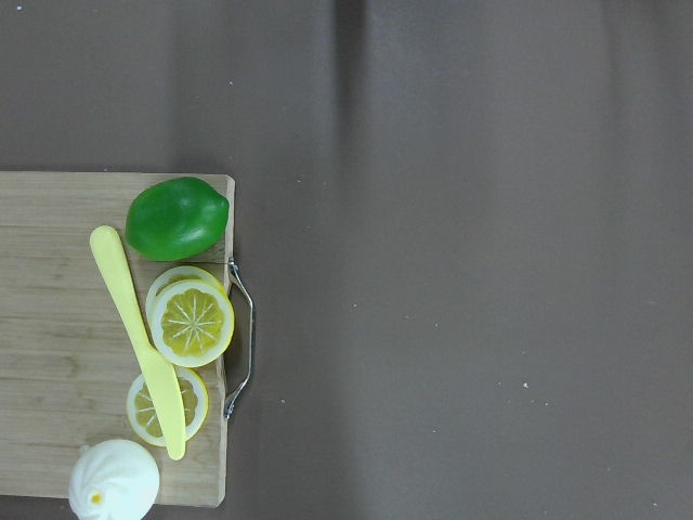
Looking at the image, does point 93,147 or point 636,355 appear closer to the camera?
point 636,355

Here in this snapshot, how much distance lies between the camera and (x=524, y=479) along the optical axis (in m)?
0.360

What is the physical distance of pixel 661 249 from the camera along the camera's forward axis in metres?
0.360

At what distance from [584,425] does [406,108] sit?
0.264 m

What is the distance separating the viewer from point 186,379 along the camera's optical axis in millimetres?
354

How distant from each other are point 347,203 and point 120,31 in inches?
8.72

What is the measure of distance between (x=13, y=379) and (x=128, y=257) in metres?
0.125

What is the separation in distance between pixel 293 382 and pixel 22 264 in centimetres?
21.9

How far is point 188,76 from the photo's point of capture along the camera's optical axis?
38.3cm

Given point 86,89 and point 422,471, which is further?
point 86,89

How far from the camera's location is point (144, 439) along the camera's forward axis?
0.355 metres

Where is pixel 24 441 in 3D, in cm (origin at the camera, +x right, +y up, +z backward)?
(-23.7, -13.4, -36.5)

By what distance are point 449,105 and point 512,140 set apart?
0.173 ft

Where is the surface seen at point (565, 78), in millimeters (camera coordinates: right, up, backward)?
(160, 132, -368)

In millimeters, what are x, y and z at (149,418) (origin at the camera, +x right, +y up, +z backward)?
(-140, -113, -354)

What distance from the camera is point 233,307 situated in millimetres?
373

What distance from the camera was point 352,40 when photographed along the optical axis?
37.8 centimetres

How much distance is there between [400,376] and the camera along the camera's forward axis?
367 millimetres

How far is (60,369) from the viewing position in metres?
0.365

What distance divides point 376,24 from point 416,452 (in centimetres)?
31.9

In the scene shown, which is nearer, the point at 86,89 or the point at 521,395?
the point at 521,395
